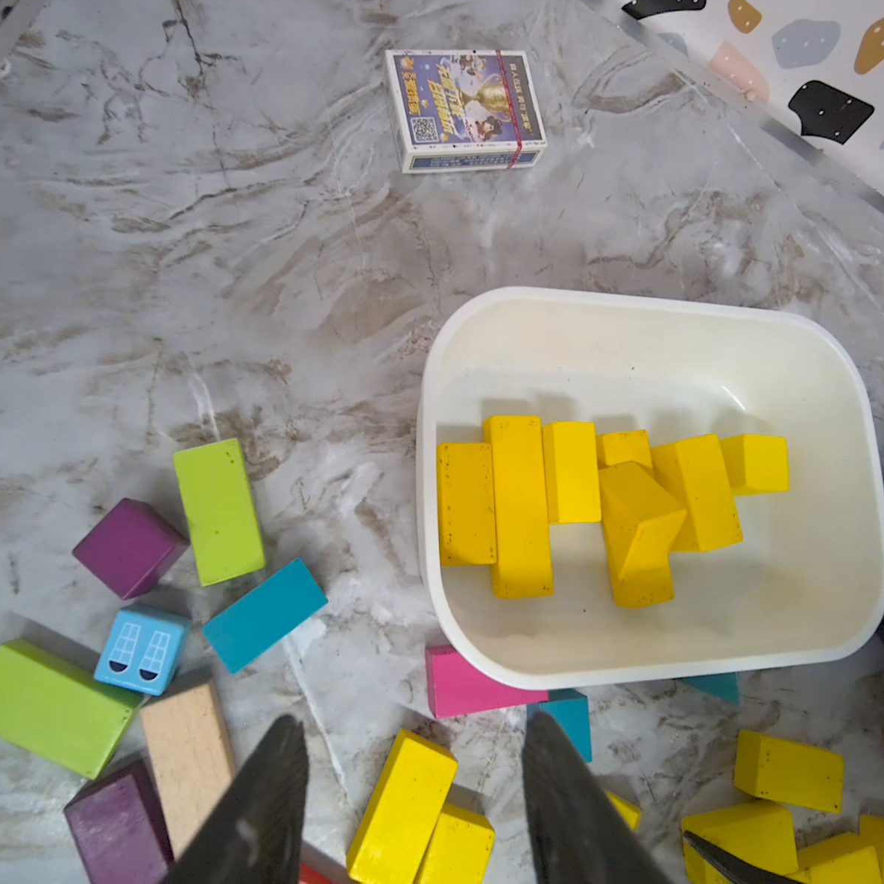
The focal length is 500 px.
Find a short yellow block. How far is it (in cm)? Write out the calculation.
Location: (572, 472)
Opposite edges: (568, 422), (574, 522)
Apparent span = sqrt((574 - 568)**2 + (522 - 422)**2) = 100 px
Physical span ~ 4.8 cm
Depth = focal length * physical span / apparent span = 500 * 4.8 / 100 = 24.0 cm
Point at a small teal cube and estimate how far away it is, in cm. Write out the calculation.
Location: (135, 665)
Opposite edges: (108, 639), (177, 661)
Apparent span = sqrt((177 - 108)**2 + (661 - 639)**2) = 72 px
Physical span ~ 2.9 cm
Depth = focal length * physical span / apparent span = 500 * 2.9 / 72 = 20.1 cm
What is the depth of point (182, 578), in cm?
23.7
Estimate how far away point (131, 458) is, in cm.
23.9
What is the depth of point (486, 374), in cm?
27.9
